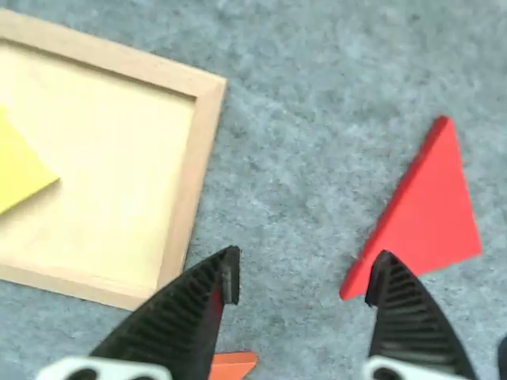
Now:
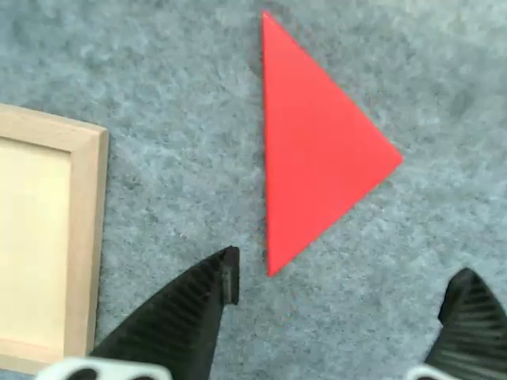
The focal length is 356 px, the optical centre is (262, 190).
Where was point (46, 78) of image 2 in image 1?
[178, 28]
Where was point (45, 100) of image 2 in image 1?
[174, 47]
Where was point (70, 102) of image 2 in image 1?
[196, 51]
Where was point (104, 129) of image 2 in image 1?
[227, 78]
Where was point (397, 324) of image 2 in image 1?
[458, 282]
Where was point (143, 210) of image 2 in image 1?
[245, 158]
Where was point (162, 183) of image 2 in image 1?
[267, 133]
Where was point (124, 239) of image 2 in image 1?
[223, 185]
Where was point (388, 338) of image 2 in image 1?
[448, 294]
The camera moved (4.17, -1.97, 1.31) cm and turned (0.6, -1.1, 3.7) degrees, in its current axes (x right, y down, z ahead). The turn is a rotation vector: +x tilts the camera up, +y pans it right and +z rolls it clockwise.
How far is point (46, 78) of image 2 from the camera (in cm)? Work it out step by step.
Same point in image 1: (178, 28)
Lens distortion: small
With the camera's turn undone = (178, 28) rotated by (-0.6, 1.1, -3.7) degrees = (176, 39)
Disparity in x = 176 - 46 = 130 px
Pixels from centre = 176 - 262 = -86 px
Depth = (focal length * move right - pixels from centre * move ahead) / disparity = (356 * 4.17 - (-86) * 1.31) / 130 = (1484.52 - (-112.66)) / 130 = 1597.18 / 130 = 12.3 cm
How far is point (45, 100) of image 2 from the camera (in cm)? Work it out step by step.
Same point in image 1: (174, 47)
Lens distortion: small
With the camera's turn undone = (174, 47) rotated by (-0.6, 1.1, -3.7) degrees = (173, 58)
Disparity in x = 173 - 45 = 128 px
Pixels from centre = 173 - 262 = -89 px
Depth = (focal length * move right - pixels from centre * move ahead) / disparity = (356 * 4.17 - (-89) * 1.31) / 128 = (1484.52 - (-116.59)) / 128 = 1601.11 / 128 = 12.5 cm
